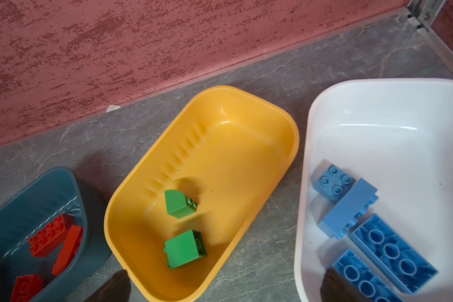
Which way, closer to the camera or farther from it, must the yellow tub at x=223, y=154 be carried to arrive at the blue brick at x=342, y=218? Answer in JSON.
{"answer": "closer"}
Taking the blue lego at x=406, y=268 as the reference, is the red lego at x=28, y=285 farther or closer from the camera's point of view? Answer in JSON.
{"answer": "farther"}
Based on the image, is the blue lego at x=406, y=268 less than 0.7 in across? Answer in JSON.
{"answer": false}
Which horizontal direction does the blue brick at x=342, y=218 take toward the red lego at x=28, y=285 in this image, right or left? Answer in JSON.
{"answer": "left"}
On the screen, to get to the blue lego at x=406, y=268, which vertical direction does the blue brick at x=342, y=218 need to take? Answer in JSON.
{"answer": "down"}
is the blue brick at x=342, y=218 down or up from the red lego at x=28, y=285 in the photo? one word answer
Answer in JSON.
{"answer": "up"}
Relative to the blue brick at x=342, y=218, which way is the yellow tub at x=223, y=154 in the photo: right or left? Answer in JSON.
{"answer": "left"}
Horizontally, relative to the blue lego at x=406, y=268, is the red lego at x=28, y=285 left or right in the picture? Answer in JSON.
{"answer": "left"}
